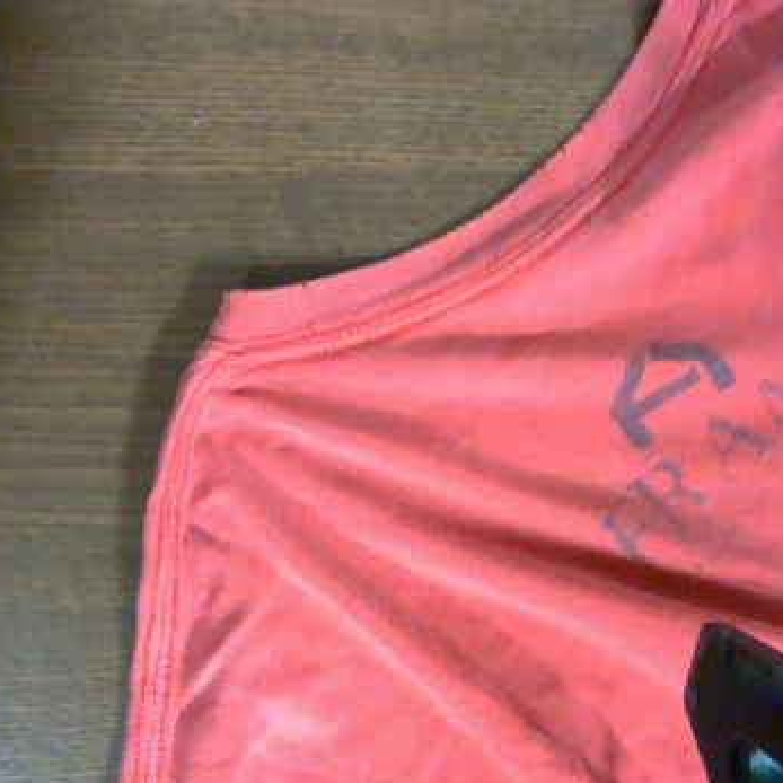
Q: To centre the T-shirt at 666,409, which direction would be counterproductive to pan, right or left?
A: left
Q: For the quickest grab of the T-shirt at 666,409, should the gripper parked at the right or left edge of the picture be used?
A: right
